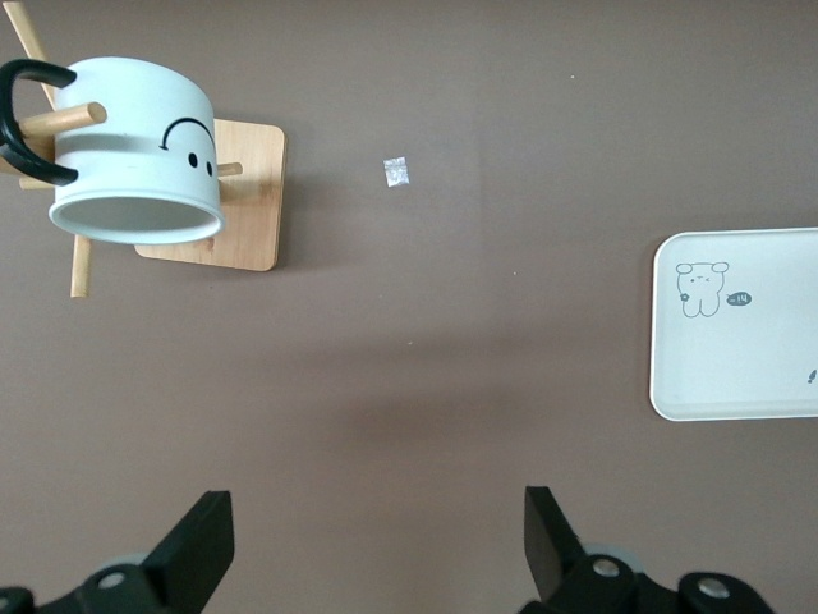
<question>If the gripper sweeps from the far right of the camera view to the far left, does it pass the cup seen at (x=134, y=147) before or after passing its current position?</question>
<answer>after</answer>
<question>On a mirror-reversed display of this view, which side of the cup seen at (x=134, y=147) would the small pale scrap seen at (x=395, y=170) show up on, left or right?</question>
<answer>left</answer>
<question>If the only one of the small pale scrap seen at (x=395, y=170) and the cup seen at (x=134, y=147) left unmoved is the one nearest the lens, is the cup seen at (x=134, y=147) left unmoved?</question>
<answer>yes</answer>
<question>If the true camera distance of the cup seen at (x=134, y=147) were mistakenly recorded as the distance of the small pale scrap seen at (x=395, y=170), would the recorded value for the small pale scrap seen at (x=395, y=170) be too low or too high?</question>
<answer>too low</answer>
